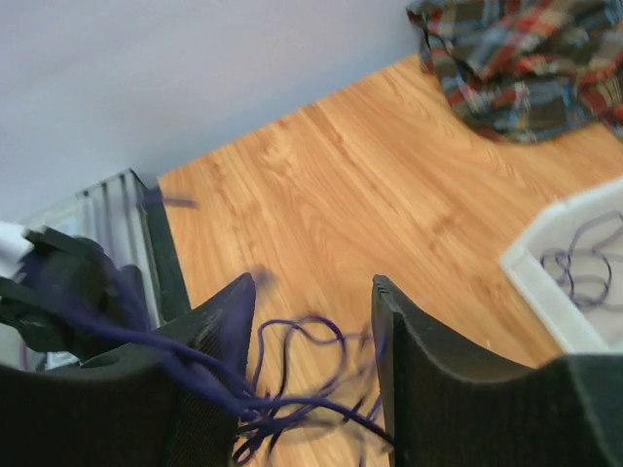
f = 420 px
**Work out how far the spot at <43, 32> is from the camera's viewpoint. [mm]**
511 millimeters

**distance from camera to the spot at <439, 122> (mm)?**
549 millimeters

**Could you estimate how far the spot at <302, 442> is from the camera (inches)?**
13.6 inches

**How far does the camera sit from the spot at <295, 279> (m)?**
0.451 meters

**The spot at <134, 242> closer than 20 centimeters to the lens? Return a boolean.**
False

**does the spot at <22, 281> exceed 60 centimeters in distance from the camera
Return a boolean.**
False

